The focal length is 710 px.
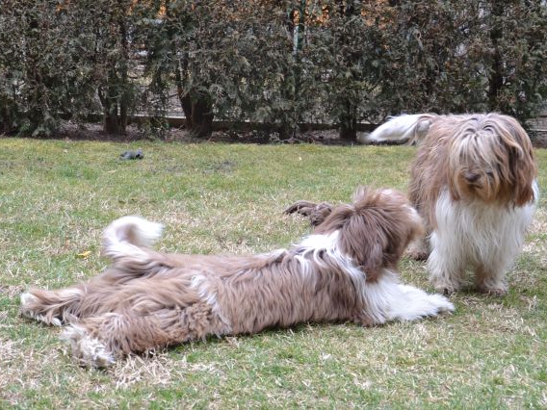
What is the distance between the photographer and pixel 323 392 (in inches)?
124

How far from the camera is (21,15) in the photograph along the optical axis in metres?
9.39

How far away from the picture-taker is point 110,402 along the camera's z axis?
9.75ft

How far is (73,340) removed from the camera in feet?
11.1

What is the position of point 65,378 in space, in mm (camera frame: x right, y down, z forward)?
(-922, 769, 3168)

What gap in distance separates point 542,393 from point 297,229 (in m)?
2.99

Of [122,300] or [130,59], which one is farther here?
[130,59]

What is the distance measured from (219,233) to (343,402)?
9.31 feet

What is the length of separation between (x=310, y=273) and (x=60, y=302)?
4.40 feet

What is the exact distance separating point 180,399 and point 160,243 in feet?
7.93

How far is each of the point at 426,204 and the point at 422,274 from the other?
560 millimetres

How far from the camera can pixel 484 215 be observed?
440cm

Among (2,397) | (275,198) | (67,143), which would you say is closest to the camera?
(2,397)

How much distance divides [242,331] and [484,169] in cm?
170

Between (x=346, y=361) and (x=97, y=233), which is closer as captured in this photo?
(x=346, y=361)

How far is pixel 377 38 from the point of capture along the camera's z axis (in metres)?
10.3

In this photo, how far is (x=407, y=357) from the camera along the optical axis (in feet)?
11.6

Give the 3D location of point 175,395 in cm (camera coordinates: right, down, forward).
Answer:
(-42, 82, 308)

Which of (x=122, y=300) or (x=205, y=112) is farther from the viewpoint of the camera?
(x=205, y=112)

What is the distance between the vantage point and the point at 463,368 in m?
3.45

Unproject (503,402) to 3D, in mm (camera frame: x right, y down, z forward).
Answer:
(997, 859, 3081)

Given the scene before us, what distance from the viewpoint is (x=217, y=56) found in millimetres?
9927

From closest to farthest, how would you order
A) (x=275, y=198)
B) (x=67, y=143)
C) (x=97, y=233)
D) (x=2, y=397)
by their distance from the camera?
(x=2, y=397)
(x=97, y=233)
(x=275, y=198)
(x=67, y=143)
